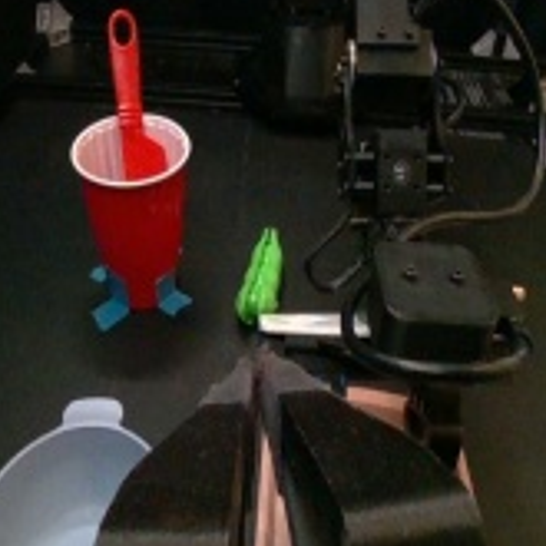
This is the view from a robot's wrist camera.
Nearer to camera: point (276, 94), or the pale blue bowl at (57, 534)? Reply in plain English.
Point (276, 94) and the pale blue bowl at (57, 534) differ in depth, and the closer of them is the pale blue bowl at (57, 534).
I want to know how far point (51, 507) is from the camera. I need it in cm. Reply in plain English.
Point (51, 507) lies at roughly 33.5 centimetres from the camera.
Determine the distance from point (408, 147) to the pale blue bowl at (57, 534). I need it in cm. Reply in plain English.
The distance separating point (408, 147) and the pale blue bowl at (57, 534) is roughly 29.9 centimetres.
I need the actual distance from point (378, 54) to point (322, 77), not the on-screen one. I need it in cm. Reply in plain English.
The 3D distance between point (378, 54) and point (322, 77) comes to 34.3 centimetres.
